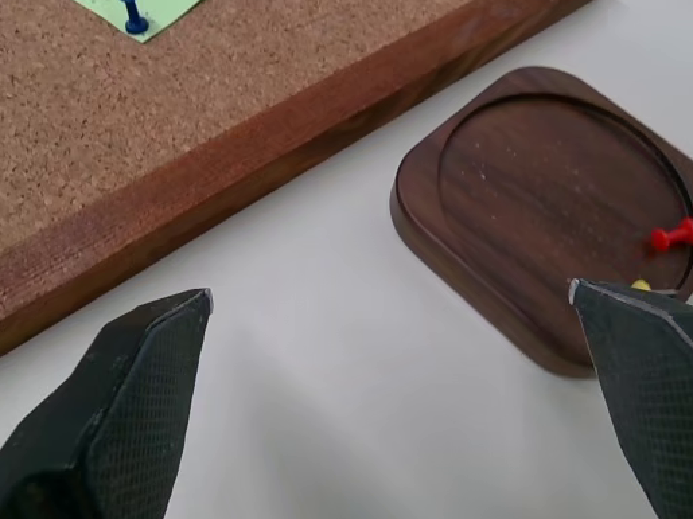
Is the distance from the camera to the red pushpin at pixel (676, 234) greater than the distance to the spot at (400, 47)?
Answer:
No
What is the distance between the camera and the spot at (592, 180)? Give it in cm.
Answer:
16.7 centimetres
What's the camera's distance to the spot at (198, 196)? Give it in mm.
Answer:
148 millimetres
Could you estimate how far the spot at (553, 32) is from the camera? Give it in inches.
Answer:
8.2 inches
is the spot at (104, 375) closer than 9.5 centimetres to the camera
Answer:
Yes
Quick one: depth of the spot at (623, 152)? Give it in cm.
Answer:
17.3 centimetres
